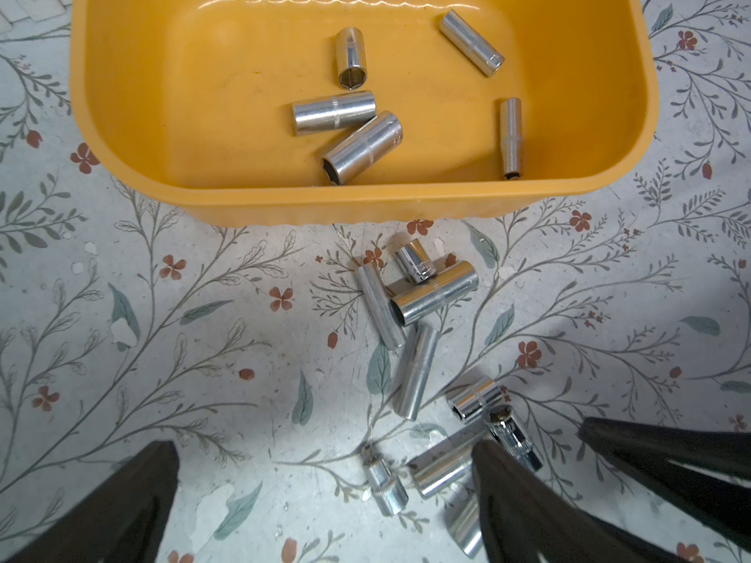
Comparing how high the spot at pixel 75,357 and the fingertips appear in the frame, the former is higher.
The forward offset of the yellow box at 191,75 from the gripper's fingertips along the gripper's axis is 16.1 centimetres.
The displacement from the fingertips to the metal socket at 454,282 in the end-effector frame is 6.7 centimetres right, 0.7 centimetres up and 9.3 centimetres forward.
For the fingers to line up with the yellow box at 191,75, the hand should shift 8.6 centimetres left.
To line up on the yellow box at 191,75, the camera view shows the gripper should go up.
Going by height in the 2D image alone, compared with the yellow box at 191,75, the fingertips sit lower.
